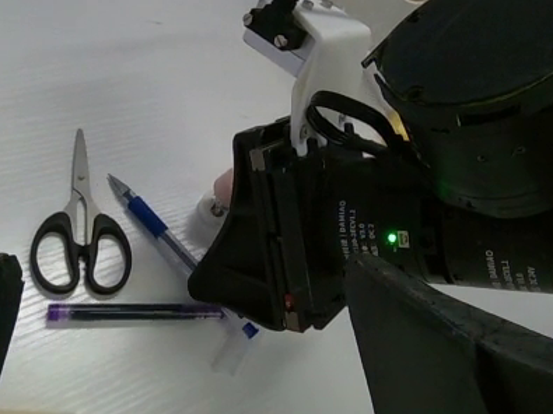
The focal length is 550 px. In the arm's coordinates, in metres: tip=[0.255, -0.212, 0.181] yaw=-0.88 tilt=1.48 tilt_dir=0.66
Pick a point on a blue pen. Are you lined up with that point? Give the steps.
Blue pen: at (147, 217)
Spot straight below the gripper: (81, 405)
Error right in the picture ≈ 0.027 m
Error up in the picture ≈ 0.114 m
Picture right, in the arm's axes = (cos(yaw), sin(yaw)) = (cos(-0.88), sin(-0.88)) = (0.637, -0.771)
Picture up, in the arm's axes = (-sin(yaw), cos(yaw)) = (0.771, 0.637)
Move = error right × picture right + error up × picture up = 0.027 × (0.637, -0.771) + 0.114 × (0.771, 0.637) = (0.105, 0.052) m
Target = tip + move = (0.255, -0.212) + (0.105, 0.052) = (0.360, -0.160) m
Length of the move = √(0.105² + 0.052²) = 0.117 m
Lined up (within 0.02 m)? 0.117 ≥ 0.02, so no
